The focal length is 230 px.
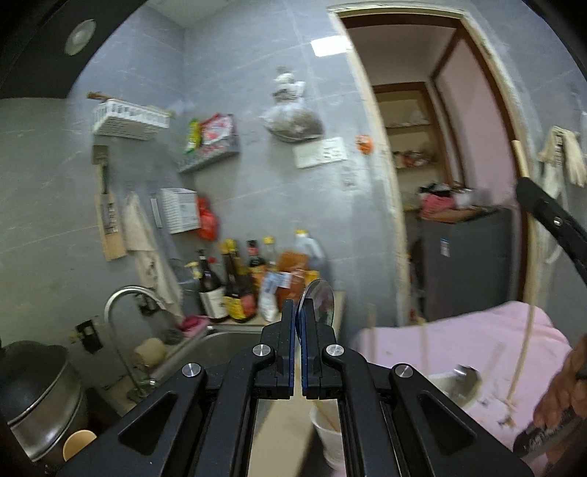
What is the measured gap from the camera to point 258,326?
25.78 inches

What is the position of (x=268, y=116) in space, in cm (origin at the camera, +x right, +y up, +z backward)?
(-8.6, 42.9, -64.2)

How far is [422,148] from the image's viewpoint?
1670 millimetres

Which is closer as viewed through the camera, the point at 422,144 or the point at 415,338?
the point at 415,338

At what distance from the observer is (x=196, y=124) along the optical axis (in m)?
0.73

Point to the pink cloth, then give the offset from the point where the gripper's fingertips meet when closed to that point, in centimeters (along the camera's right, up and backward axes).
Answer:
(458, 345), offset (33.0, -16.2, -20.2)

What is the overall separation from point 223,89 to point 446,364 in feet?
3.78

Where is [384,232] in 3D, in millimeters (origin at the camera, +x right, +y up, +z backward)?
(306, 53, -724)

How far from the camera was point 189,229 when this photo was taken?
72.4 centimetres

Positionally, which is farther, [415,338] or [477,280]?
[477,280]

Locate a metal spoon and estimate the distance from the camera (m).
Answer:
[319, 297], 0.133 m

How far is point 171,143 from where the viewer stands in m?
0.73

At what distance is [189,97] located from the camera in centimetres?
79.5

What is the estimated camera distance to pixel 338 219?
754mm

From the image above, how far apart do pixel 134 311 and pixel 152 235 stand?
0.774 ft

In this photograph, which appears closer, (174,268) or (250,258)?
(174,268)

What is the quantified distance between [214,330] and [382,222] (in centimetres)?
66.9

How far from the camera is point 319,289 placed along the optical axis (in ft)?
0.45

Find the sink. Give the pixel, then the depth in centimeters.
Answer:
(219, 341), 64.7 centimeters

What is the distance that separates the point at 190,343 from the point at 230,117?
80.9 cm

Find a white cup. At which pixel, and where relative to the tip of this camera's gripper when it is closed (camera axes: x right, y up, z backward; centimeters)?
(330, 436), offset (3.5, -15.1, -3.1)
